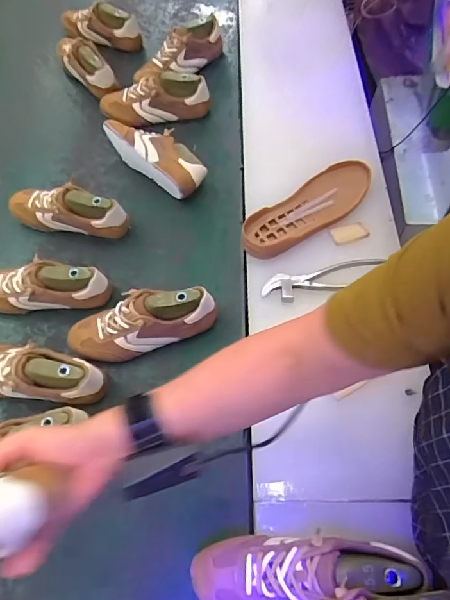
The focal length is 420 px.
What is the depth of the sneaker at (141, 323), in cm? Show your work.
Edges: (68, 347), (211, 295)
True size across the line of sight ≈ 23.7 cm
Apparent size = √((211 - 68)² + (347 - 295)²) = 152 px
Distance = focal length · true size / apparent size = 420 · 23.7 / 152 = 65.5 cm
